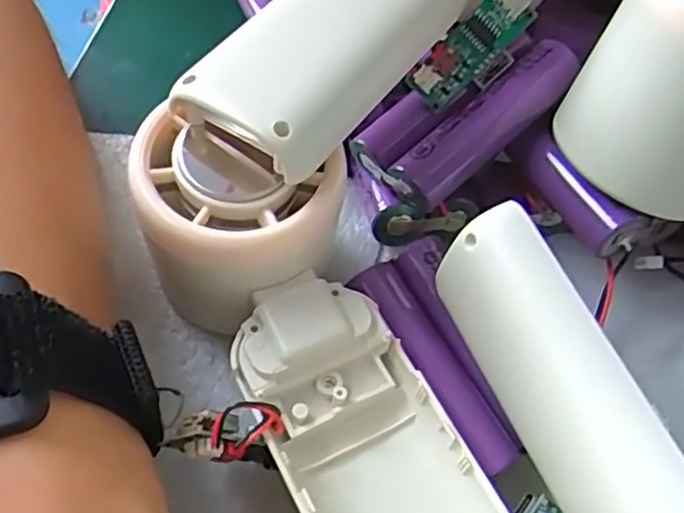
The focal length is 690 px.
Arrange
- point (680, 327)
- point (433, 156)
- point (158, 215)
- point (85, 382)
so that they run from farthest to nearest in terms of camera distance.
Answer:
point (680, 327), point (433, 156), point (158, 215), point (85, 382)

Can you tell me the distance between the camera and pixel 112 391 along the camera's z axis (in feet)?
0.470

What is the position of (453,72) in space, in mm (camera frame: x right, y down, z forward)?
(33, -55, 210)

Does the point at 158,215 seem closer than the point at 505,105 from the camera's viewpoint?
Yes

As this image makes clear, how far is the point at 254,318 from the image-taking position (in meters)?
0.181

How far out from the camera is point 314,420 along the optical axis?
17.6cm

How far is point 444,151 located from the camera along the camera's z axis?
20.7cm

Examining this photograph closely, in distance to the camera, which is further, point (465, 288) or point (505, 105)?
point (505, 105)

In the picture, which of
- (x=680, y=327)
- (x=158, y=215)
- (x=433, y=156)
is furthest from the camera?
(x=680, y=327)

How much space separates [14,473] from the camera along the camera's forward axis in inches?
4.73

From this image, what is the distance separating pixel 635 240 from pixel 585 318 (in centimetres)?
7.3

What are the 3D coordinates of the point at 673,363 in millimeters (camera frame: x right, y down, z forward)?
(104, 33, 220)

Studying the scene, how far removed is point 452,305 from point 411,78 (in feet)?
0.236

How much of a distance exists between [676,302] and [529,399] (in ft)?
0.298

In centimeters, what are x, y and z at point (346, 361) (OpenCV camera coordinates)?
(0.1, 2.7, 18.1)

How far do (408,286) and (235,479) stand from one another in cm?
7.2

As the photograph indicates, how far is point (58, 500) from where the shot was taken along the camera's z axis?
12.1cm

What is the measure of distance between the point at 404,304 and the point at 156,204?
0.250 ft

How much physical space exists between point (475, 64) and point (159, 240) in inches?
4.23

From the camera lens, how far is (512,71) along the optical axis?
0.215m

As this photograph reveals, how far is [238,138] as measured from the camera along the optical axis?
0.573ft

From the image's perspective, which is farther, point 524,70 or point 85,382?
point 524,70

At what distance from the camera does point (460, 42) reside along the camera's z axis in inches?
8.10
